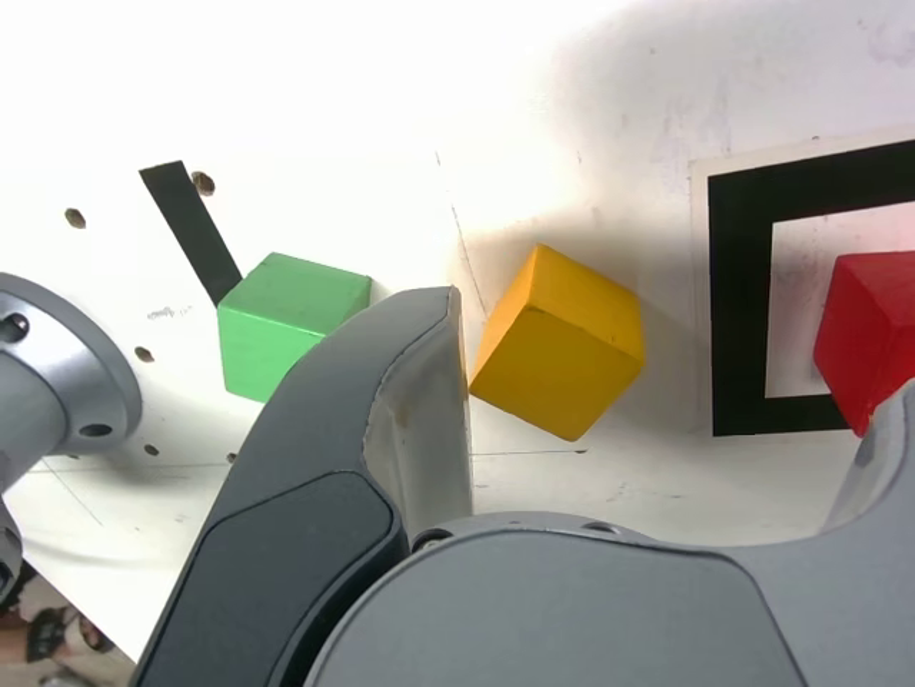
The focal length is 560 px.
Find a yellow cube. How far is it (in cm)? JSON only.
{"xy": [556, 361], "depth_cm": 16.5}
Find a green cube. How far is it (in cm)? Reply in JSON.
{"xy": [282, 319], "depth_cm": 17.9}
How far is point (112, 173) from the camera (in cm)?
20.5
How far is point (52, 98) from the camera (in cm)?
19.2
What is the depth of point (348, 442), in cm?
8.0
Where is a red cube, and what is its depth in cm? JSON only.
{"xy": [875, 355], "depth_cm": 15.1}
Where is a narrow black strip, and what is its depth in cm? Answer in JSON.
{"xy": [189, 231], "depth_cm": 21.3}
